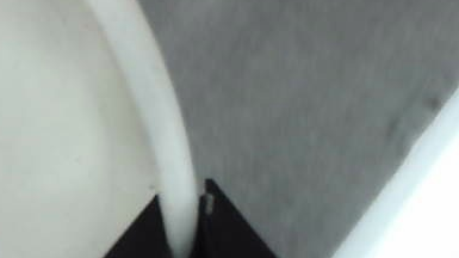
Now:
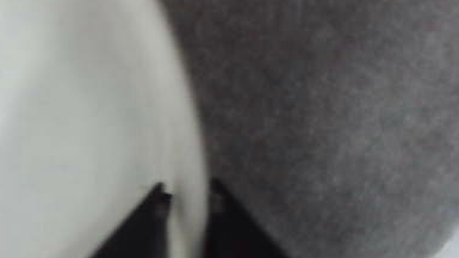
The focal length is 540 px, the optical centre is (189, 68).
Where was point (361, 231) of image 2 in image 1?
[329, 216]
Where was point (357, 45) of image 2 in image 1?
[327, 139]
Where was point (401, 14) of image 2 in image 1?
[343, 128]
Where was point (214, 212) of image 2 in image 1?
on the gripper
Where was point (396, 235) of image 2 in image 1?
[343, 217]
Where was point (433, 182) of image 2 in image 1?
[356, 193]
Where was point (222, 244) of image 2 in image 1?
on the gripper
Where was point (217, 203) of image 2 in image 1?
on the gripper
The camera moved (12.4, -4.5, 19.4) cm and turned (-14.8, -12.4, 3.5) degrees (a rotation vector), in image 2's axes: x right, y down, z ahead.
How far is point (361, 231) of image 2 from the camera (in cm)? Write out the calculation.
Match in image 1: (329, 216)
Lens distortion: small
With the camera's turn undone = (329, 216) rotated by (14.8, 12.4, -3.5) degrees = (461, 66)
Parallax in y = 66 − 231 = -165 px
Pixels from centre = 66 − 68 = -2 px
Depth = (focal length × move down − pixels from centre × move ahead) / parallax = (540 × (-4.5) − (-2) × 19.4) / (-165) = (-2430 − (-38.8)) / (-165) = -2391.2 / (-165) = 14.5 cm
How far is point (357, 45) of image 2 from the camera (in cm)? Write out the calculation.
Match in image 1: (327, 139)
Lens distortion: small
With the camera's turn undone = (327, 139) rotated by (14.8, 12.4, -3.5) degrees = (462, -15)
Parallax in x = 462 − 357 = 105 px
Pixels from centre = 462 − 189 = 273 px
Depth = (focal length × move right − pixels from centre × move ahead) / parallax = (540 × 12.4 − 273 × 19.4) / 105 = (6696 − 5296.2) / 105 = 1399.8 / 105 = 13.3 cm
